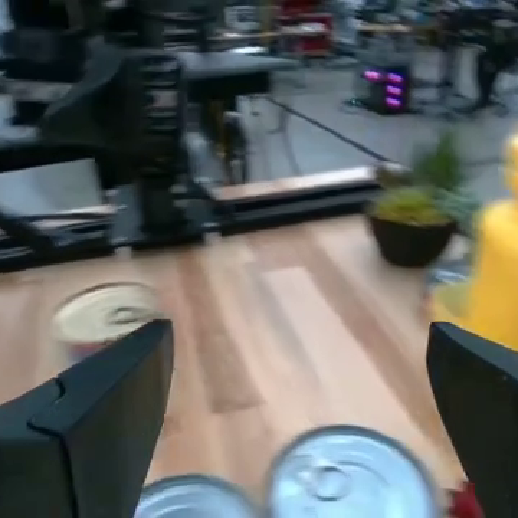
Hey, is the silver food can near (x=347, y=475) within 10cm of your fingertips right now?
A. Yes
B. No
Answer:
B
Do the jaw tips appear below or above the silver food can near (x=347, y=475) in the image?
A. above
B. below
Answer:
A
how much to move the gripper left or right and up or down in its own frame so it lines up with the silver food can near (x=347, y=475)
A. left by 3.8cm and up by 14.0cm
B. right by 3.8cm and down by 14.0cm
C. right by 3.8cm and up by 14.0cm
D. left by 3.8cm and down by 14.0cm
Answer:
B
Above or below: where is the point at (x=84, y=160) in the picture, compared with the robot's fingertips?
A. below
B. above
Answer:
B
